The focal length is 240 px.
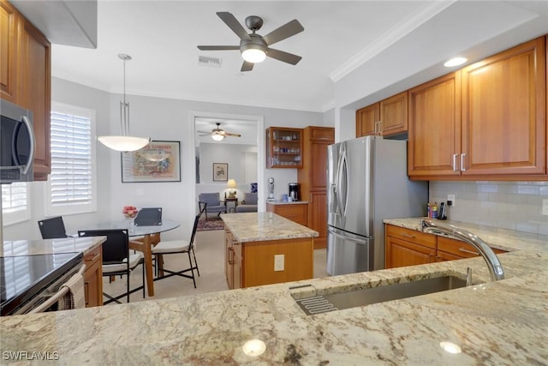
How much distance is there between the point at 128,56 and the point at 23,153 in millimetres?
2280

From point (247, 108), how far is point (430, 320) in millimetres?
4515

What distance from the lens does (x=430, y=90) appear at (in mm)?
2395

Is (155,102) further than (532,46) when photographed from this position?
Yes

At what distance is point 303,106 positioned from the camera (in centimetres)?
498

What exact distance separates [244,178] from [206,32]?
23.0 feet

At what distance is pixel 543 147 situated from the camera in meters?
1.62

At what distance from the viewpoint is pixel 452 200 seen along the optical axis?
2518 mm

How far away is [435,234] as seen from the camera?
2.05 meters

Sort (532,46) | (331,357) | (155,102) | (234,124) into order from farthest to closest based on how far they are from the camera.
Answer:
(234,124), (155,102), (532,46), (331,357)

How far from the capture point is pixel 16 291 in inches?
42.0

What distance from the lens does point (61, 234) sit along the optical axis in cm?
266

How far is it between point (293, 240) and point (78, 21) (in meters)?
2.08

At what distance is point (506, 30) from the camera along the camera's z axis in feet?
5.31

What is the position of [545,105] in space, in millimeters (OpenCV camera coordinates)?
(1780, -505, 1604)

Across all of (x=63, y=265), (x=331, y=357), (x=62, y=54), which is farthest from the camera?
(x=62, y=54)

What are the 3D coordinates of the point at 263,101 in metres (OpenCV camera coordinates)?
(-0.20, -1.56, 4.68)

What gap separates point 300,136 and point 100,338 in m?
4.56

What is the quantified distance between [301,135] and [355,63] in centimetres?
197

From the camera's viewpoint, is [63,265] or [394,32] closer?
[63,265]

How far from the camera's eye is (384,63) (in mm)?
2584

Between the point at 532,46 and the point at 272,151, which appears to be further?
the point at 272,151

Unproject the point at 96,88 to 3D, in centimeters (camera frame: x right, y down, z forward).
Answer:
(-273, -145, 376)
